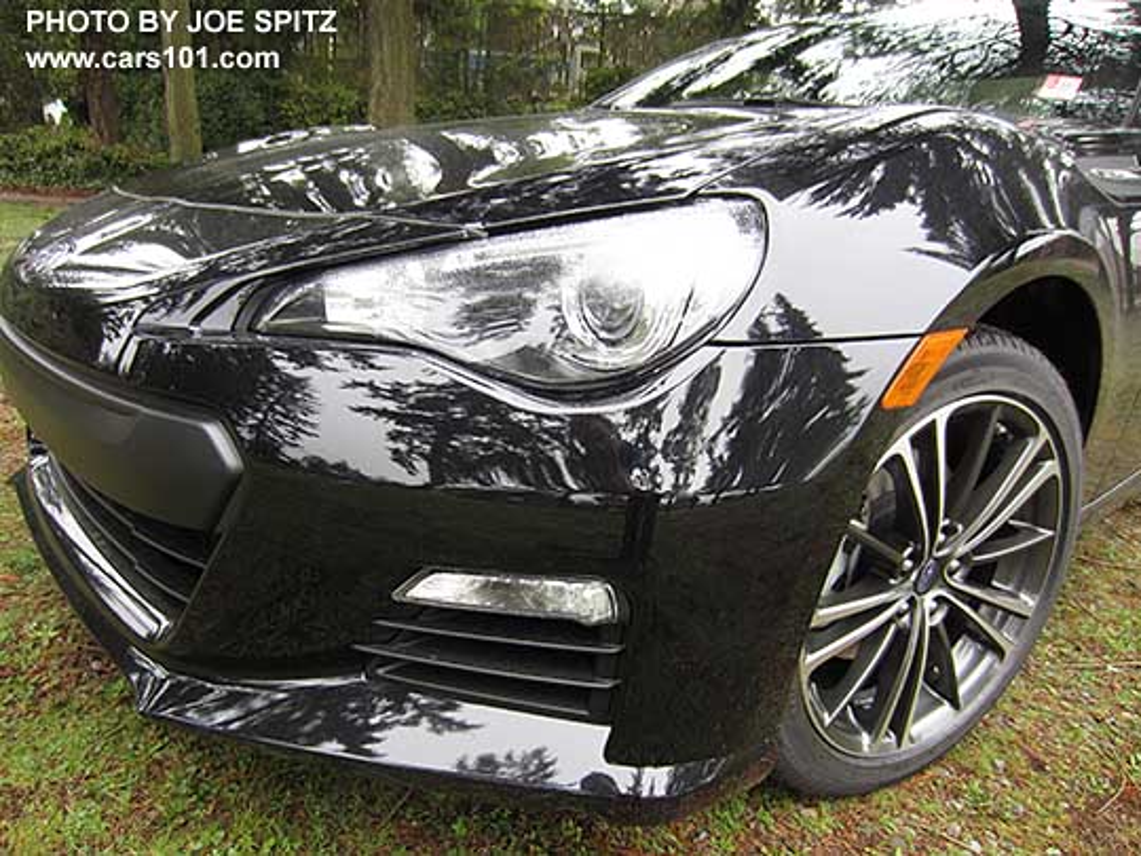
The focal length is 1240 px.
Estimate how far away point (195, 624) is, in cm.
140.3
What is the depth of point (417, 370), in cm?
131.3
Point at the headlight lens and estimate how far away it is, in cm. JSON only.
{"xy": [546, 292], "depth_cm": 135.3}
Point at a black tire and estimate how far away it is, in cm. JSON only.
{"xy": [945, 392], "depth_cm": 150.5}
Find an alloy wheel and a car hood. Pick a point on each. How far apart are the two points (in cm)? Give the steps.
Alloy wheel: at (937, 578), depth ≈ 165.5 cm
Car hood: at (487, 165), depth ≈ 166.6 cm
Difference across the image ≈ 81.6 cm
Depth difference = 166.6 − 165.5 = 1.1 cm
Total distance = √(difference across the image² + depth difference²) = √(81.6² + 1.1²) = 81.6 cm
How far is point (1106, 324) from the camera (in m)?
1.729
